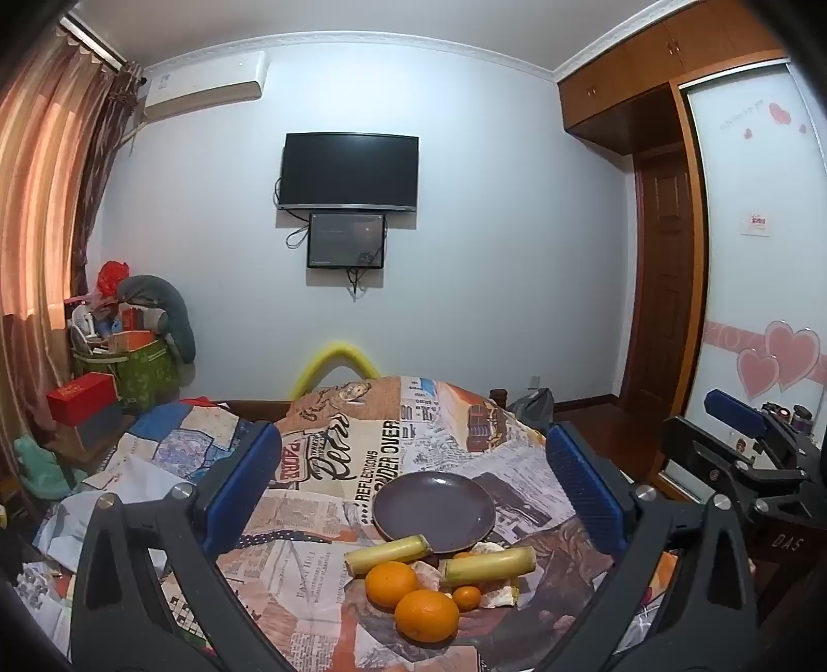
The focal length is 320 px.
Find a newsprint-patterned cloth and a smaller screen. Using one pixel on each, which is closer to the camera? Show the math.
Newsprint-patterned cloth: at (336, 455), depth ≈ 64.3 cm
Smaller screen: at (346, 240), depth ≈ 154.1 cm
Comparison: 64.3 < 154.1
Closer to the camera: newsprint-patterned cloth
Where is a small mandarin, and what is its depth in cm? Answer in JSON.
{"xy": [466, 598], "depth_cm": 26.7}
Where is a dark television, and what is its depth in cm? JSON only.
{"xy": [349, 171], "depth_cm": 148.0}
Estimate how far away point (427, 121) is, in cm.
156.7
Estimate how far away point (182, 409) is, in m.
0.927
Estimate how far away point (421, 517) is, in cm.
43.9
